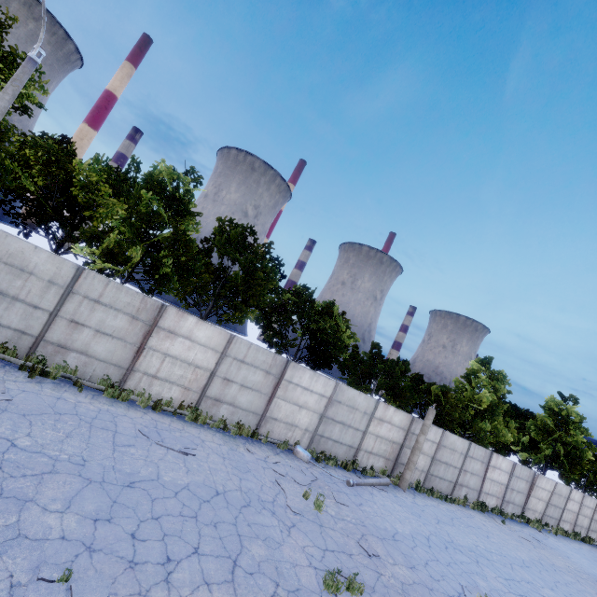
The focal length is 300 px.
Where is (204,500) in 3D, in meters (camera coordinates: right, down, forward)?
(-2.40, 5.17, 7.64)

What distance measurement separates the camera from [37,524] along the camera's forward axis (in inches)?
198

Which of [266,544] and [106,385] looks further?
[106,385]

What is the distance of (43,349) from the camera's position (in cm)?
1041

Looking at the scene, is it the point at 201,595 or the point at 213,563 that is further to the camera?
the point at 213,563

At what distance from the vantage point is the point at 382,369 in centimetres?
2406

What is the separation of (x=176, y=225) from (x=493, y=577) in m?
19.6

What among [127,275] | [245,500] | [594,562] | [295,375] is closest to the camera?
[245,500]

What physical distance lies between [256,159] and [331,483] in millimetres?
81097

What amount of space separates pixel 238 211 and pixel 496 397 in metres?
70.5

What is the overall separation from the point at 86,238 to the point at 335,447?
50.6 ft

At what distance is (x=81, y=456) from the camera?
7.08 meters

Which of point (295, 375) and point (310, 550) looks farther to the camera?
point (295, 375)

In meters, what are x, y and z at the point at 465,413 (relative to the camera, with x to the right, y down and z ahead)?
(13.05, 9.03, 23.39)

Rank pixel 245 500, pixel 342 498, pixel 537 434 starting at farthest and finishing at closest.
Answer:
pixel 537 434, pixel 342 498, pixel 245 500

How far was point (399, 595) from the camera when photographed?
763 centimetres

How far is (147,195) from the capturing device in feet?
45.3

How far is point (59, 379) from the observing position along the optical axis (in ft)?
33.4

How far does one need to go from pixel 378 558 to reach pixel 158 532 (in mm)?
6573

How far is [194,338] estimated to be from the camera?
12.4m

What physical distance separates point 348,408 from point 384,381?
22.1ft

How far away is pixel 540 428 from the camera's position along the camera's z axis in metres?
29.6

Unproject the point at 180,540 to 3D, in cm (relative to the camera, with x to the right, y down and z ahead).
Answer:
(-240, 493, 608)
